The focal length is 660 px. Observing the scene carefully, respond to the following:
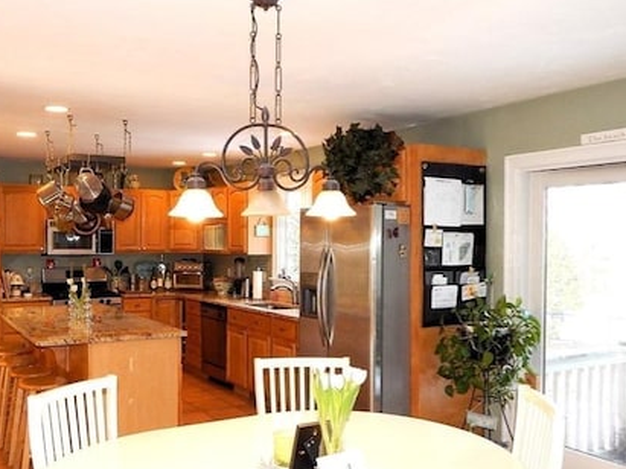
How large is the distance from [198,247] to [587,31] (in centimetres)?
554

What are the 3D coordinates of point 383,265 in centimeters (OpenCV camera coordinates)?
(44, 20, 429)

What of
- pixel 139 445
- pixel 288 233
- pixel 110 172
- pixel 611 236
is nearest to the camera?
pixel 139 445

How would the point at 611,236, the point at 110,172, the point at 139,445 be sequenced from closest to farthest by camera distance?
1. the point at 139,445
2. the point at 611,236
3. the point at 110,172

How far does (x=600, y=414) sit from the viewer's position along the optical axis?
160 inches

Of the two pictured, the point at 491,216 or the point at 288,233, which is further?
the point at 288,233

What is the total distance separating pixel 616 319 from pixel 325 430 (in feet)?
8.56

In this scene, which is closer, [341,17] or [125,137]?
[341,17]

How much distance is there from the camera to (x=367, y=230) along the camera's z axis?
14.1 feet

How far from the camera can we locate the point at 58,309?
216 inches

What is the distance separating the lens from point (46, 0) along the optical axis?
2.38 m

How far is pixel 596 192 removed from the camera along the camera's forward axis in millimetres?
4095

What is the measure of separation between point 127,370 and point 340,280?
156cm

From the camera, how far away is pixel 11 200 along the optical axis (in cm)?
668

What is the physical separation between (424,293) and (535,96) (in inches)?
54.7

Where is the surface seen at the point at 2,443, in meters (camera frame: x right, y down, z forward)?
(-2.18, 1.47, 4.38)

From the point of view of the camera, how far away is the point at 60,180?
494 cm

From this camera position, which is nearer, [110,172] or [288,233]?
[110,172]

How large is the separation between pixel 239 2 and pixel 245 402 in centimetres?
426

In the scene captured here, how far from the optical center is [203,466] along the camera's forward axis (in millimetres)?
2074

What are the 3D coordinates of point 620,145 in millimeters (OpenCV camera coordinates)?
(1660, -480, 3774)

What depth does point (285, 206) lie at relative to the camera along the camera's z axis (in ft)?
7.95

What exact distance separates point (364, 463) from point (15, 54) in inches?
95.8
